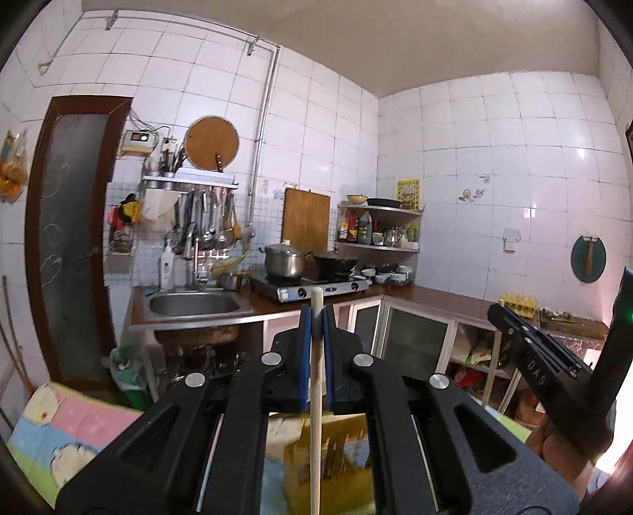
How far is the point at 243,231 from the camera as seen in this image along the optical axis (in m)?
1.496

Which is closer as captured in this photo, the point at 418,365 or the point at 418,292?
the point at 418,365

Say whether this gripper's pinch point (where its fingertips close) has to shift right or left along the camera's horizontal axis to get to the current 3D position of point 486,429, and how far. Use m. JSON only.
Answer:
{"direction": "right", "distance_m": 0.047}

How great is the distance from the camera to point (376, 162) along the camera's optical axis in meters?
2.351

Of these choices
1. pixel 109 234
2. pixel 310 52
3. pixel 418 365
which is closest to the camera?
pixel 109 234

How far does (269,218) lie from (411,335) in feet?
4.085

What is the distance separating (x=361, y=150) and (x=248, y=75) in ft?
4.164

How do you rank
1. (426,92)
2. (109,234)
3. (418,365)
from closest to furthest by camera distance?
1. (109,234)
2. (418,365)
3. (426,92)

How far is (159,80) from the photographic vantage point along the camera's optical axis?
1.004m

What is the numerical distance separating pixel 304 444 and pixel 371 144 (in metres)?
2.511

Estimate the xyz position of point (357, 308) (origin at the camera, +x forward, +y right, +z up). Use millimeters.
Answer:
(1480, 257, -347)

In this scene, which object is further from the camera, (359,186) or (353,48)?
(359,186)

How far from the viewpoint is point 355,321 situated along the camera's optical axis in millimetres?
1484

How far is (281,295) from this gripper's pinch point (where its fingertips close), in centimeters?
109.0

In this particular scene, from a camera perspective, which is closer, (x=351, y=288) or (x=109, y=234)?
(x=109, y=234)

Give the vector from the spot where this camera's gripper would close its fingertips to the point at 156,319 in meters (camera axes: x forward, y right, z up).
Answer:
(0.659, -0.628, -0.228)

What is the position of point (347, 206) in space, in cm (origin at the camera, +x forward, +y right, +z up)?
(201.7, 25.7, 38.3)

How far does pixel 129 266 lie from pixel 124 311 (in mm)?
276

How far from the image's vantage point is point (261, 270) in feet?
5.053

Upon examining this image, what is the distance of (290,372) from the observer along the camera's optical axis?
7.5 cm

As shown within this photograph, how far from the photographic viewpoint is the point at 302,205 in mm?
1804

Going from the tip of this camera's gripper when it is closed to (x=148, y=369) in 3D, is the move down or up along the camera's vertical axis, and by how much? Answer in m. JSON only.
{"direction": "down", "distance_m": 0.466}

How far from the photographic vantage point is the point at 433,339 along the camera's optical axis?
1323 mm

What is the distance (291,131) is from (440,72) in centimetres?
150.9

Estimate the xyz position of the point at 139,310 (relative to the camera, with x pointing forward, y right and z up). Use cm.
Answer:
(82.8, -76.2, -24.9)

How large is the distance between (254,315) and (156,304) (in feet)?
1.579

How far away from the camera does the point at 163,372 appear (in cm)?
114.8
